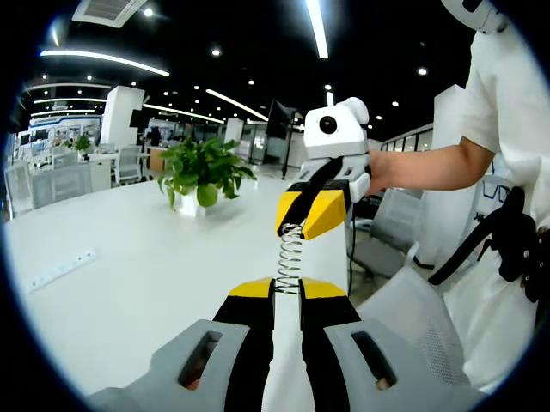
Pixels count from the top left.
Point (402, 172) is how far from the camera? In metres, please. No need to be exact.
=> around 0.25 metres
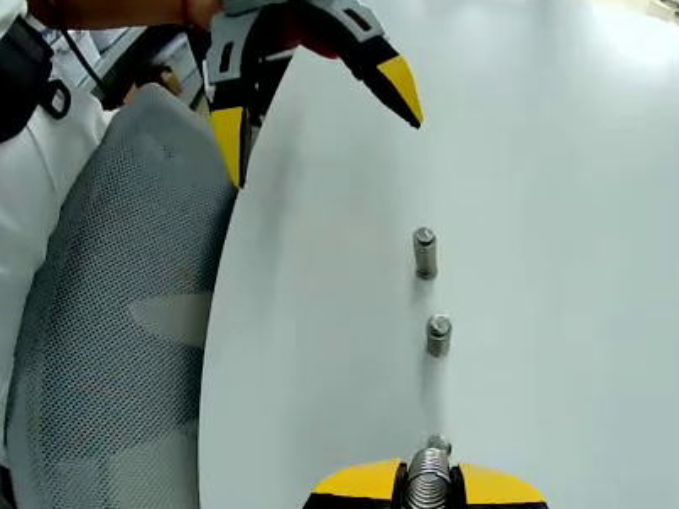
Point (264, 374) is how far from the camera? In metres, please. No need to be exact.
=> around 0.27 metres
